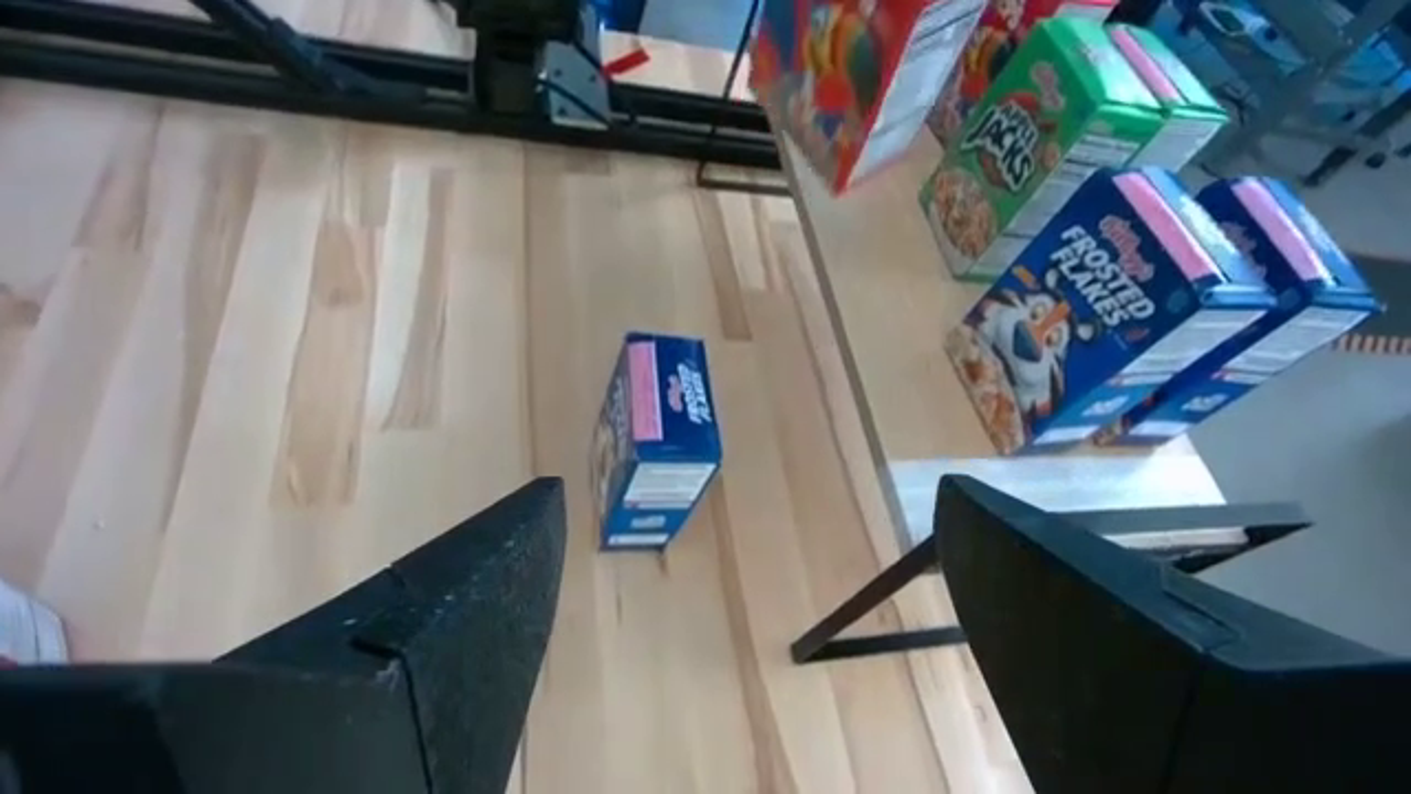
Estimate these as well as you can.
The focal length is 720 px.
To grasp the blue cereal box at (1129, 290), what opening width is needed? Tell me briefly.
The span of the blue cereal box at (1129, 290) from edge to edge is 82 millimeters.
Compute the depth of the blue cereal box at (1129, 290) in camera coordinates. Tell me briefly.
The blue cereal box at (1129, 290) appears at a camera distance of 278 millimeters.
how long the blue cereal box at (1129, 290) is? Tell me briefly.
From one end to the other, the blue cereal box at (1129, 290) is roughly 125 millimeters.
